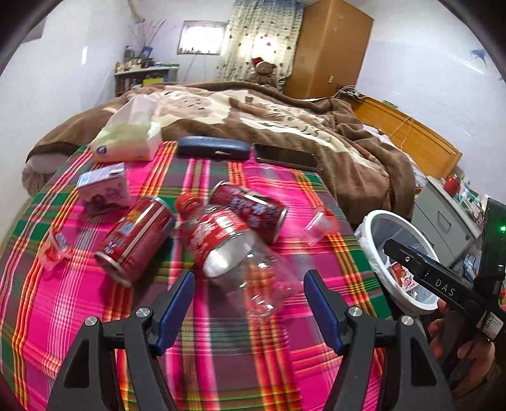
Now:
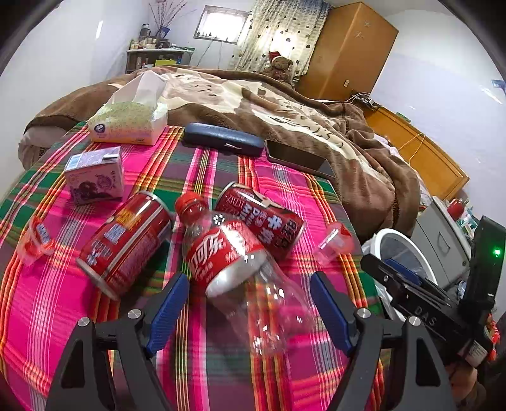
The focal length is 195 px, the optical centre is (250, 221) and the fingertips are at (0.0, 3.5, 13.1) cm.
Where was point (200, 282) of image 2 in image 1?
[199, 261]
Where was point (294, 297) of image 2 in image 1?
[285, 274]
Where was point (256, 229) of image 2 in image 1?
[244, 215]
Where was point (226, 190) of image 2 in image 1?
[216, 188]
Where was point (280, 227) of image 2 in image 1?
[264, 212]
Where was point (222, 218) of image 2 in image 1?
[213, 208]
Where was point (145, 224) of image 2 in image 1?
[151, 220]
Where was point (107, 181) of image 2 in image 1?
[115, 193]
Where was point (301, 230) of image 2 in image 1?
[283, 214]
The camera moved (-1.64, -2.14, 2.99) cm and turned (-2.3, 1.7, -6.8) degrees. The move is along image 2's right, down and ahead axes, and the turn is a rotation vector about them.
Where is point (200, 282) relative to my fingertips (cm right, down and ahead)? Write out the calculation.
Match in image 1: (199, 261)
Lens distortion: small
Corrected for the turn = (199, 261) rotated by (2.3, -1.7, 6.8) degrees = (189, 247)
Parallax in y = 247 - 282 = -35 px
Pixels from centre = 247 - 221 = 26 px
Depth = (focal length * move down - pixels from centre * move ahead) / parallax = (195 * (-2.14) - 26 * 2.99) / (-35) = (-417.3 - 77.74) / (-35) = -495.04 / (-35) = 14.1 cm
Right of the camera: about -3.9 cm
Down from the camera: about 4.7 cm
From the fingertips = (right, down, depth) - fingertips = (-3.9, 4.7, 14.1) - (0.0, 3.5, 13.1) = (-3.9, 1.2, 1.0) cm
Between the fingers? maybe
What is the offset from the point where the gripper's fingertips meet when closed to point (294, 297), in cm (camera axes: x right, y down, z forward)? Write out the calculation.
Match in image 1: (285, 274)
Lens distortion: too large to triangulate
Estimated depth: about 13.0 cm
Right of the camera: about 3.1 cm
Down from the camera: about 5.4 cm
From the fingertips = (right, down, depth) - fingertips = (3.1, 5.4, 13.0) - (0.0, 3.5, 13.1) = (3.1, 1.9, -0.1) cm
Between the fingers? no
